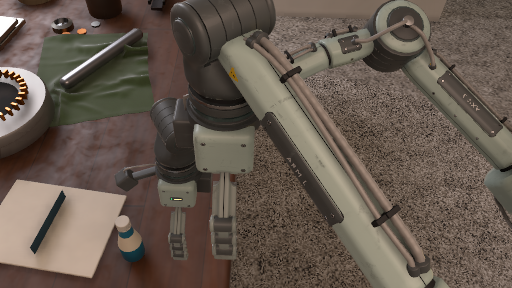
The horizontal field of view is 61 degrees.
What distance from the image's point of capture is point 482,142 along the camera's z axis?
24.09 inches

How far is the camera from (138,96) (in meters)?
1.100

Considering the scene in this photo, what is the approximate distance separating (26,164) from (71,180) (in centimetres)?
11.6

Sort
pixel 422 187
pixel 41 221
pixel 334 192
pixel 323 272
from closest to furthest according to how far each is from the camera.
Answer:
pixel 334 192, pixel 41 221, pixel 323 272, pixel 422 187

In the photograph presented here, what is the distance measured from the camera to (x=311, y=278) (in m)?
1.584

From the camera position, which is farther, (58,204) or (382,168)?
(382,168)

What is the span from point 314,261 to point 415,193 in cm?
55.4

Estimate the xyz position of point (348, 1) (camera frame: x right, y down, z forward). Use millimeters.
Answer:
(556, -857, 2635)

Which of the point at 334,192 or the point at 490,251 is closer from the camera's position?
the point at 334,192

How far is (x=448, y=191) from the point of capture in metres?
1.859

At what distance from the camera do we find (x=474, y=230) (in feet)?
5.695

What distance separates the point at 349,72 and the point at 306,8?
57.0cm

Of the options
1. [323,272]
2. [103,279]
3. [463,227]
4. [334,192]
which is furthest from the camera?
[463,227]

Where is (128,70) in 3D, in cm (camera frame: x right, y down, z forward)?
(-33.9, -19.6, 116.6)

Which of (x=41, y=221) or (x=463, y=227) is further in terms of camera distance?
(x=463, y=227)

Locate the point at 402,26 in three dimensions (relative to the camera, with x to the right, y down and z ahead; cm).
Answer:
(19.9, -16.0, 59.5)

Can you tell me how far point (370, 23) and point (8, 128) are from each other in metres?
0.778

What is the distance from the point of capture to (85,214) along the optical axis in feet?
2.833

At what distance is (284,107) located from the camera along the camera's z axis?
0.969 ft

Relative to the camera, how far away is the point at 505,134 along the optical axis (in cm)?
60.5

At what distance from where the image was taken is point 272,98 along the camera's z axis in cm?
29.8

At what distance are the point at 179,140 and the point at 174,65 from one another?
825mm

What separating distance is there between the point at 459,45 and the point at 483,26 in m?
0.295
